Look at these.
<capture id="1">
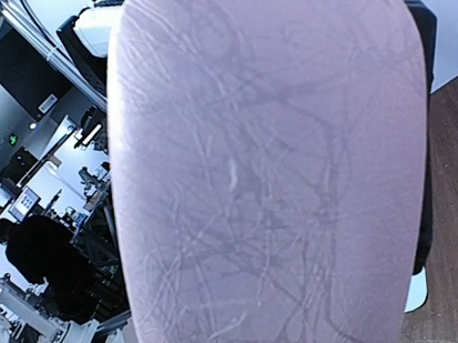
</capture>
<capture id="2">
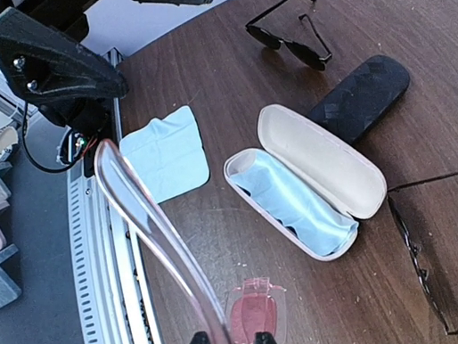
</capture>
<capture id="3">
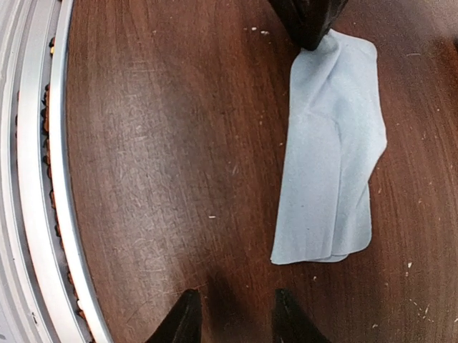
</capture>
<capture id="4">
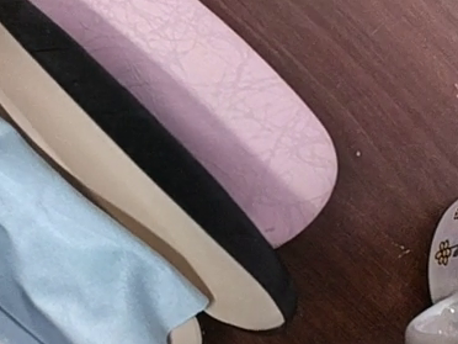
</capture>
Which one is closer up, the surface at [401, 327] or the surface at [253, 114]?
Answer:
Looks like the surface at [253, 114].
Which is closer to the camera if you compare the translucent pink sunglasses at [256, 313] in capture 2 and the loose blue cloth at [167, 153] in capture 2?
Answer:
The translucent pink sunglasses are nearer.
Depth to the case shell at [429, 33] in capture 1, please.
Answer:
The depth is 0.102 m.
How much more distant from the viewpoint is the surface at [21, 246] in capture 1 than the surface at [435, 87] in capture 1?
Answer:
Approximately 1.956 m.
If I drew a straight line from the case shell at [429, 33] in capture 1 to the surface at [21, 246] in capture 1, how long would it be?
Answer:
My estimate is 2.980 m.
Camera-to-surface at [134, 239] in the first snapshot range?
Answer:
Roughly 0.070 m.
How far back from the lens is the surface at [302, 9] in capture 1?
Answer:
I'd say 0.057 m.
